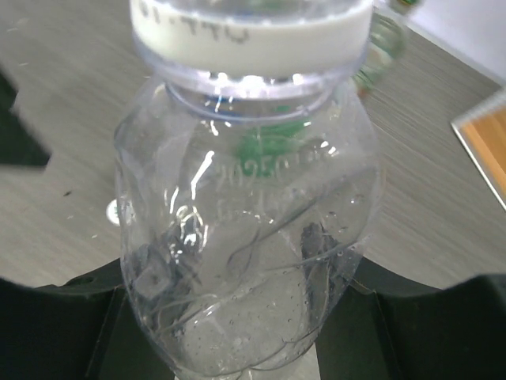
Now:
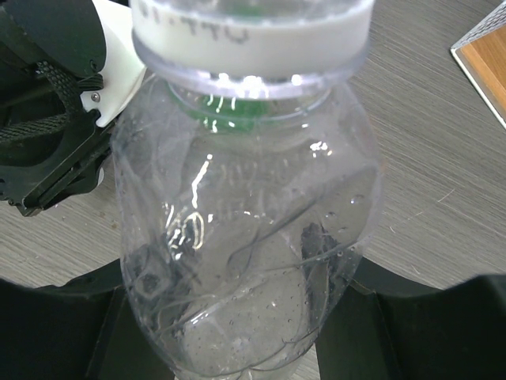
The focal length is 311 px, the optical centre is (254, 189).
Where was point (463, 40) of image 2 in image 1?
[465, 118]
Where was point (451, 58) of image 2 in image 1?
[453, 134]
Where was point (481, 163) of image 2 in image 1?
[476, 231]
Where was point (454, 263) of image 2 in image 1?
hidden
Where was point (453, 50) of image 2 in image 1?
[455, 126]
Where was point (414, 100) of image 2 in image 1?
[418, 168]
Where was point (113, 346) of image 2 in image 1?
on the gripper
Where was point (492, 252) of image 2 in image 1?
hidden
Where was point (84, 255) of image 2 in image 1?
hidden
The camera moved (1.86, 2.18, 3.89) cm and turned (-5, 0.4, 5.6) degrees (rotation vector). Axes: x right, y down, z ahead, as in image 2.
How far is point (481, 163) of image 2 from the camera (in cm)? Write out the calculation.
In image 1: (476, 231)
Lens distortion: small
Corrected for the turn = (476, 231) rotated by (5, -0.4, -5.6) degrees = (473, 182)
Disparity in y = 182 - 163 = 19 px
Pixels from centre = 182 - 189 = -7 px
Depth = (focal length * move down - pixels from centre * move ahead) / disparity = (311 * 2.18 - (-7) * 3.89) / 19 = (677.98 - (-27.23)) / 19 = 705.21 / 19 = 37.1 cm
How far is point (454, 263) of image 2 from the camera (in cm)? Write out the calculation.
In image 1: hidden, so can't triangulate
Depth by eye ≈ 33.4 cm
